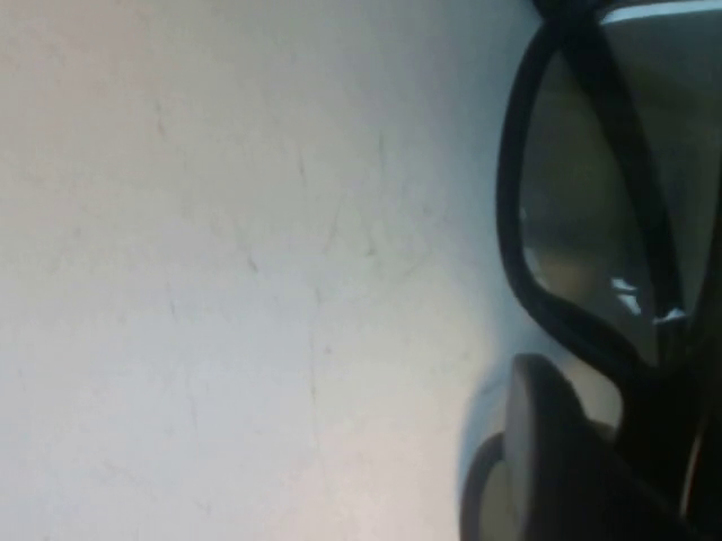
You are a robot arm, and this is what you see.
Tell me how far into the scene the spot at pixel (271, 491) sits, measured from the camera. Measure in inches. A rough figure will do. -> 6
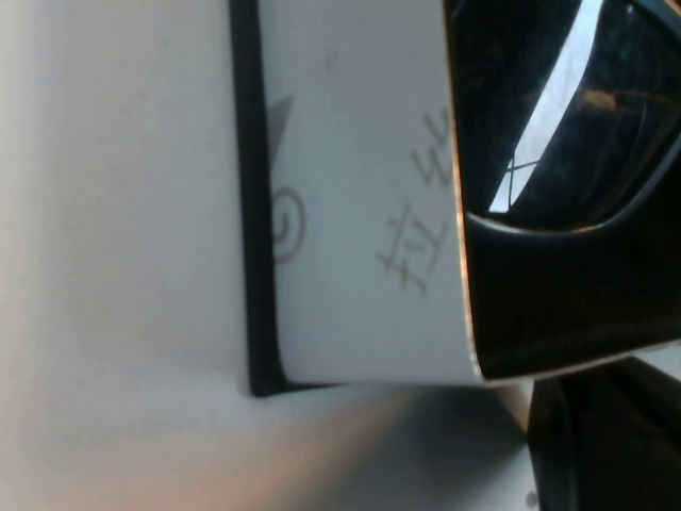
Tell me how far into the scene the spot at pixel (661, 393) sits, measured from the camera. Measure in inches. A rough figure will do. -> 4
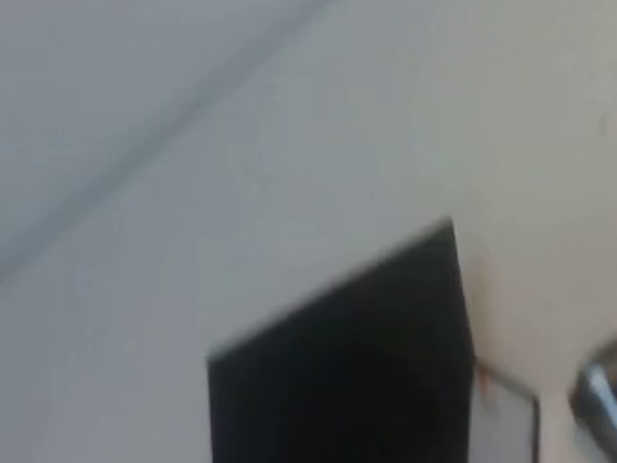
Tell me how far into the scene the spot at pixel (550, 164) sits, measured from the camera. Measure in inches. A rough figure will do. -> 20
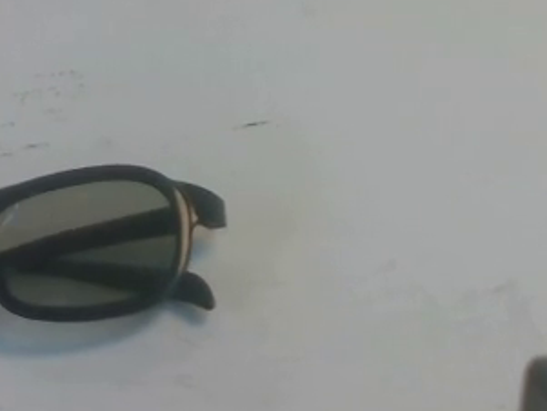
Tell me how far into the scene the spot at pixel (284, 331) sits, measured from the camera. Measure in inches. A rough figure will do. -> 12
